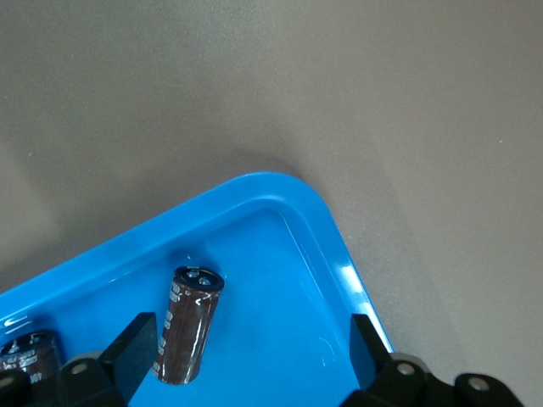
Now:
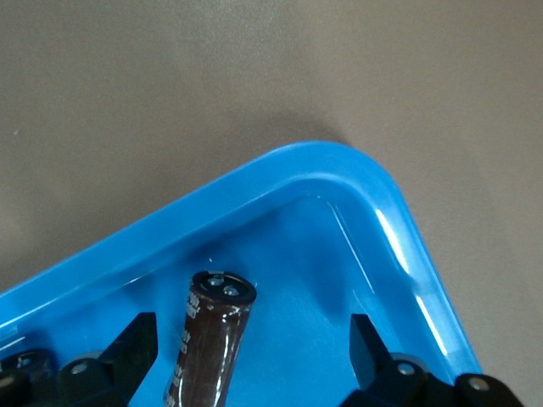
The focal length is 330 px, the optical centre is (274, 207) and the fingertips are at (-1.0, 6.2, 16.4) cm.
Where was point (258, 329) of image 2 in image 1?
[226, 310]
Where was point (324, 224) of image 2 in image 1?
[278, 230]
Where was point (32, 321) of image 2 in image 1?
[39, 309]
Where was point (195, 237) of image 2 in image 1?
[177, 240]
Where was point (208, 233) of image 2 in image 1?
[186, 238]
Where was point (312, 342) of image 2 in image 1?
[270, 322]
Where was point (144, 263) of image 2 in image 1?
[135, 261]
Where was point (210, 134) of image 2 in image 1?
[190, 159]
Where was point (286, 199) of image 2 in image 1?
[248, 212]
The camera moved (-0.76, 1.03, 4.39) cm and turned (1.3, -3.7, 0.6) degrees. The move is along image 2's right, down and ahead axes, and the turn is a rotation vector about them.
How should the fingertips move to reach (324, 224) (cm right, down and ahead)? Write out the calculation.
In image 1: (278, 230)
Lens distortion: small
Without the rotation = (278, 230) rotated by (-1.3, 3.7, -0.6) degrees = (300, 237)
Parallax in x = 300 - 324 = -24 px
Pixels from centre = 300 - 274 = 26 px
Depth = (focal length · move right - pixels from centre · move ahead) / parallax = (330 · (-0.76) - 26 · 4.39) / (-24) = (-250.8 - 114.14) / (-24) = -364.94 / (-24) = 15.2 cm
Right of the camera = (x - centre x) · depth / focal length = (324 - 274) · 15.2 / 330 = 2.3 cm
Down from the camera = (y - centre y) · depth / focal length = (224 - 207) · 15.2 / 330 = 0.8 cm
From the fingertips = (right, down, depth) - fingertips = (2.3, 0.8, 15.2) - (-1.0, 6.2, 16.4) = (3.3, -5.4, -1.2) cm
Between the fingers? no
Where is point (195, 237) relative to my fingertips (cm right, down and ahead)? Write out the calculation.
In image 1: (177, 240)
Lens distortion: small
Without the rotation = (177, 240) rotated by (-1.3, 3.7, -0.6) degrees = (200, 248)
Parallax in y = 248 - 237 = 11 px
Pixels from centre = 248 - 207 = 41 px
Depth = (focal length · move down - pixels from centre · move ahead) / parallax = (330 · 1.03 - 41 · 4.39) / 11 = (339.9 - 179.99) / 11 = 159.91 / 11 = 14.5 cm
Right of the camera = (x - centre x) · depth / focal length = (195 - 274) · 14.5 / 330 = -3.5 cm
Down from the camera = (y - centre y) · depth / focal length = (237 - 207) · 14.5 / 330 = 1.3 cm
From the fingertips = (right, down, depth) - fingertips = (-3.5, 1.3, 14.5) - (-1.0, 6.2, 16.4) = (-2.5, -4.9, -1.9) cm
Between the fingers? no
